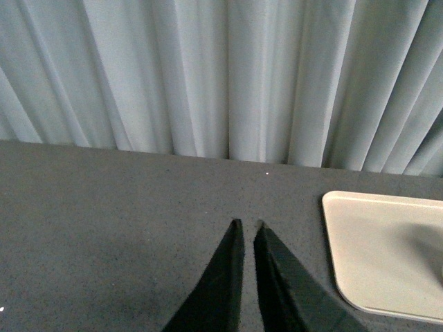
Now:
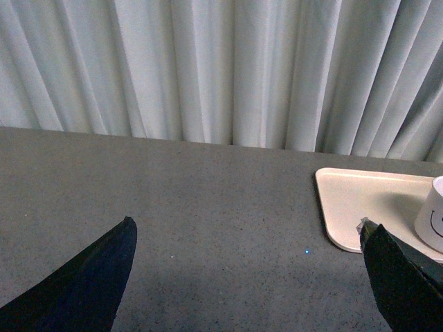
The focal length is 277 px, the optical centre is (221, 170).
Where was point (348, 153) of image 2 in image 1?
[359, 169]
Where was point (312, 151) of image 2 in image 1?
[318, 166]
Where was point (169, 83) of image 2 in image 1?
[155, 91]
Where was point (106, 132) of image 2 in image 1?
[89, 144]
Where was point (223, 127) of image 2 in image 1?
[217, 139]
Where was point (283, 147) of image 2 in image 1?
[285, 161]
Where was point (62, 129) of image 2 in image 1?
[41, 141]
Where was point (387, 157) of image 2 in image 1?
[405, 173]
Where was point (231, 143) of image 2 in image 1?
[227, 157]
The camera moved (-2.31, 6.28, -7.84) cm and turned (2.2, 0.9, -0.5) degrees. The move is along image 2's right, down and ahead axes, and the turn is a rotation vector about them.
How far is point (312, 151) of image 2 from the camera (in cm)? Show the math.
Same point in image 1: (318, 166)
Lens distortion: small
With the camera's turn undone = (318, 166) rotated by (-2.2, -0.9, 0.5) degrees = (313, 177)
Disparity in y = 177 − 151 = 26 px
Pixels from centre = 177 − 170 = 7 px
Depth = (focal length × move down − pixels from centre × move ahead) ÷ disparity = (277 × 6.28 − 7 × (-7.84)) ÷ 26 = (1739.56 − (-54.88)) ÷ 26 = 1794.44 ÷ 26 = 69.0 cm
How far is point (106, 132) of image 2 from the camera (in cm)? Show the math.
Same point in image 1: (89, 144)
Lens distortion: small
With the camera's turn undone = (89, 144) rotated by (-2.2, -0.9, 0.5) degrees = (84, 153)
Disparity in x = 84 − 106 = -22 px
Pixels from centre = 84 − 221 = -137 px
Depth = (focal length × move right − pixels from centre × move ahead) ÷ disparity = (277 × (-2.31) − (-137) × (-7.84)) ÷ (-22) = (-639.87 − 1074.08) ÷ (-22) = -1713.95 ÷ (-22) = 77.9 cm
